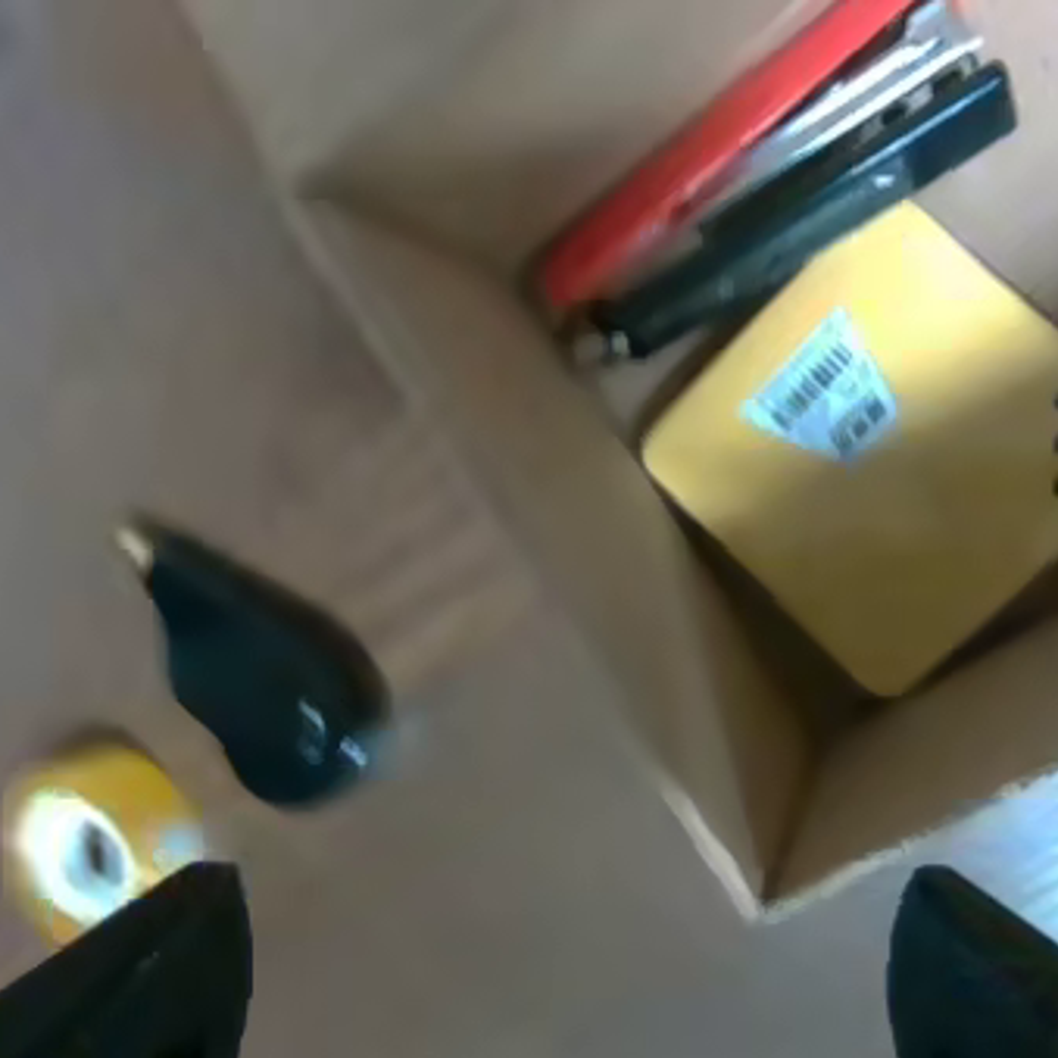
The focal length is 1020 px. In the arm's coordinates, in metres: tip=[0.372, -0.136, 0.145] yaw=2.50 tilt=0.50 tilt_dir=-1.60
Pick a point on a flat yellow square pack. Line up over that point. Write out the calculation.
Flat yellow square pack: pixel (881, 438)
Spot straight below the gripper: (656, 788)
Offset right in the picture ≈ 0.029 m
Offset up in the picture ≈ 0.055 m
Picture right, in the arm's axes = (cos(yaw), sin(yaw)) = (cos(2.50), sin(2.50)) = (-0.801, 0.598)
Picture up, in the arm's axes = (-sin(yaw), cos(yaw)) = (-0.598, -0.801)
Move = offset right × picture right + offset up × picture up = 0.029 × (-0.801, 0.598) + 0.055 × (-0.598, -0.801) = (-0.056, -0.027) m
Target = tip + move = (0.372, -0.136) + (-0.056, -0.027) = (0.316, -0.163) m
Distance to move = √((-0.056)² + (-0.027)²) = 0.062 m
Lined up to begin with (within 0.02 m)? 0.062 ≥ 0.02, so no
